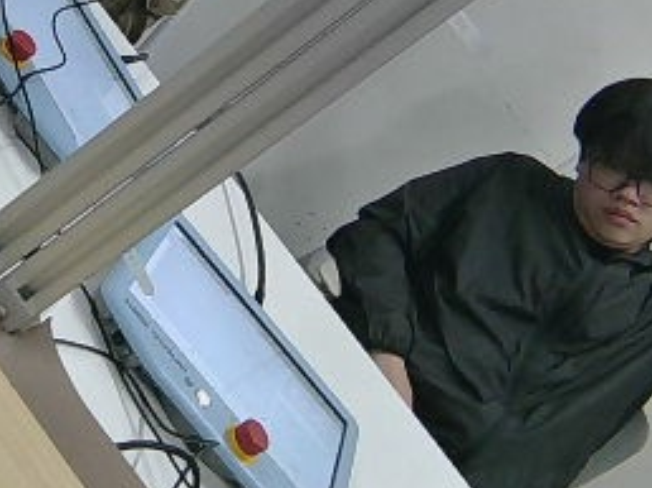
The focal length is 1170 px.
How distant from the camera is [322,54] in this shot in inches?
23.22

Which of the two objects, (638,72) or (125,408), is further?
(638,72)

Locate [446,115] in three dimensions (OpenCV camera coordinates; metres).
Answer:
(0.256, -0.279, 2.570)

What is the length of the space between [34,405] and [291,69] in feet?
0.78

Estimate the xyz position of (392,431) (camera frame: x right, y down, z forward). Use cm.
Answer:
(7.1, 20.5, 135.1)

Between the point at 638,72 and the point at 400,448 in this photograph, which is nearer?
the point at 400,448

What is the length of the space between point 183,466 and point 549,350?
3.330ft

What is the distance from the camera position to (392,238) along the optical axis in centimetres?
187.9

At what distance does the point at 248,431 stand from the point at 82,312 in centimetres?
16.7

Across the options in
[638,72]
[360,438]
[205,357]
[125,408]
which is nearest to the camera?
[125,408]

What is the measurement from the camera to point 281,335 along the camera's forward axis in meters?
1.17

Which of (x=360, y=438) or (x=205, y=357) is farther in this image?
(x=360, y=438)

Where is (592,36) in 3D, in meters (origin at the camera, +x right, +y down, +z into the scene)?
(0.538, -0.425, 2.462)

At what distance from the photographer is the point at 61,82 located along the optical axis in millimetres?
1082

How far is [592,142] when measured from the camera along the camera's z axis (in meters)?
1.87

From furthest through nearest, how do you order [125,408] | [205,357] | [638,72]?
[638,72] > [205,357] > [125,408]

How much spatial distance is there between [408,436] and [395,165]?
4.293 ft

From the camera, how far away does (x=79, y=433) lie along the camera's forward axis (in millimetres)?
677

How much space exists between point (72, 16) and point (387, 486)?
0.59 meters

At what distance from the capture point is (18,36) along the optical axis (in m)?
1.02

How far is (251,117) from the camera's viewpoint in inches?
23.85

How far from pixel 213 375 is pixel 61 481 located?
0.40 m

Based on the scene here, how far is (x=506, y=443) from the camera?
68.37 inches
